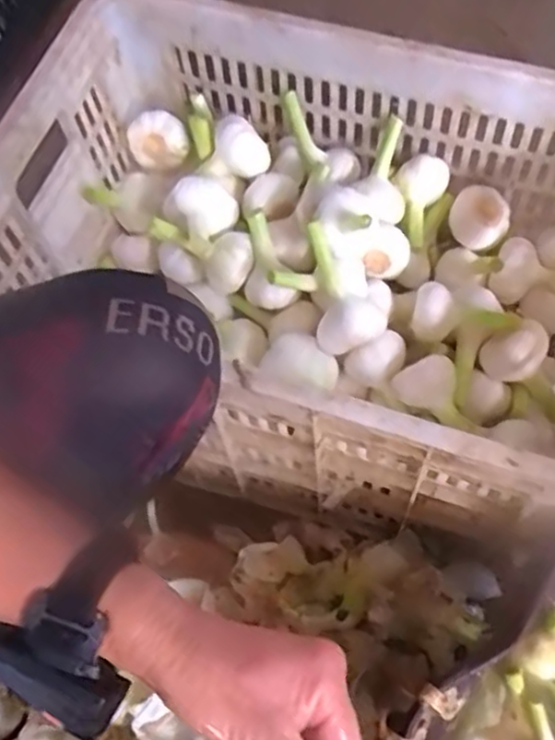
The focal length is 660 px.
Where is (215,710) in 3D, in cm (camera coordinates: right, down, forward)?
(-2.8, 15.0, 28.0)

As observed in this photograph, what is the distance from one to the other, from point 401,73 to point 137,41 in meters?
0.249

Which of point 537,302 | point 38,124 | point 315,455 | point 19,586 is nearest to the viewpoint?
point 19,586

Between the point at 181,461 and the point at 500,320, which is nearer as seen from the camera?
the point at 181,461

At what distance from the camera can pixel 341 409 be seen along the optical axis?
1.385 feet

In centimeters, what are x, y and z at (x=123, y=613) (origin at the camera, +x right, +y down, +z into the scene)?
(-7.1, 11.4, 30.4)

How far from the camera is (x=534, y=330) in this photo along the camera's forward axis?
563mm

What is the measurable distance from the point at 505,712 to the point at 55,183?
578 mm

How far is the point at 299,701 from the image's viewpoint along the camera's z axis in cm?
28.1

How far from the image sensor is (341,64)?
60.3 centimetres

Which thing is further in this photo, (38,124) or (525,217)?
(525,217)

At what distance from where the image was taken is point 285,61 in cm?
62.3

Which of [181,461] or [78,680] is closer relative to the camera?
[78,680]

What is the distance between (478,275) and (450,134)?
12.9 cm

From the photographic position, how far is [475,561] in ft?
1.999

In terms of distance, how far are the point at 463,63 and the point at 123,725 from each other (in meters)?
0.604

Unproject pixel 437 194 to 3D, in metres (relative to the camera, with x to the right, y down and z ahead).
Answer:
(0.154, -0.165, 0.638)

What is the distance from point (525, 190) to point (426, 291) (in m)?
0.164

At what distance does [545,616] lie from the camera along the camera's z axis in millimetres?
497

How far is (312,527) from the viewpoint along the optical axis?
0.652 metres

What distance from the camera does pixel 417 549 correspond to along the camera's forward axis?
603 mm

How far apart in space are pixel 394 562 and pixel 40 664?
34.7cm

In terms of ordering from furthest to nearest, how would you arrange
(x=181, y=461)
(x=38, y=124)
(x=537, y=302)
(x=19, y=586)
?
(x=537, y=302) → (x=38, y=124) → (x=181, y=461) → (x=19, y=586)
